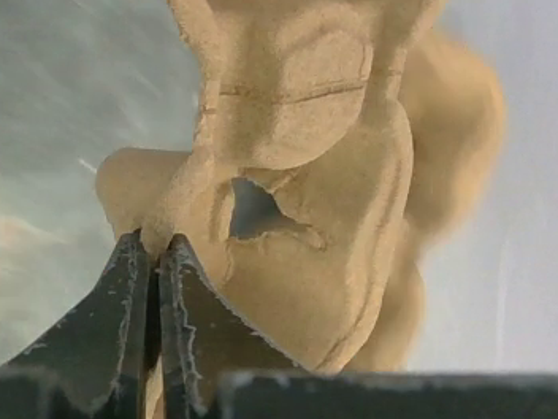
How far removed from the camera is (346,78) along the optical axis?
149 mm

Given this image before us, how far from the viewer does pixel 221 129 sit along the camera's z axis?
141 mm

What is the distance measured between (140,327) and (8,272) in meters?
0.28

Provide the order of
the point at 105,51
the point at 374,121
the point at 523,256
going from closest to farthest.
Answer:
the point at 374,121
the point at 105,51
the point at 523,256

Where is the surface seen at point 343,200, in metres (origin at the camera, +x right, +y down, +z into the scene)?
(0.016, -0.002, 0.184)

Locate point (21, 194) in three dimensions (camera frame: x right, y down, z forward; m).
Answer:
(-0.134, -0.007, 0.341)

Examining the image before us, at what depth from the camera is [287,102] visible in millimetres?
139

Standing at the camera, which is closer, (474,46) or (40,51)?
(40,51)

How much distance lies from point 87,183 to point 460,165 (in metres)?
0.20

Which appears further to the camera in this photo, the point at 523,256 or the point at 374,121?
the point at 523,256

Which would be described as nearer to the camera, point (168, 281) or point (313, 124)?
point (168, 281)

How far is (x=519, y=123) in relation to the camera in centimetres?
43.7

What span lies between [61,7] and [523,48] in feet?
0.89

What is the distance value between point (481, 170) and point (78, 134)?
0.22 metres

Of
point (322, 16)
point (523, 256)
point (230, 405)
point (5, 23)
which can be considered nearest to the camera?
point (230, 405)

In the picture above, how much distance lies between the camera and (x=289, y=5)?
136 mm

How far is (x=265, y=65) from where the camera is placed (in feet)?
0.44

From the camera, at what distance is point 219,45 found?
0.13 meters

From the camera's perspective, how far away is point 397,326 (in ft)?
1.24

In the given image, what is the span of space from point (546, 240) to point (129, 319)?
383 millimetres

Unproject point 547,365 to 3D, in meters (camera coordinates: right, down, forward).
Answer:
(0.155, 0.092, 0.442)

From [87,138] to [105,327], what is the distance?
0.914ft

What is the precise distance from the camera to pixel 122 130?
1.182 feet
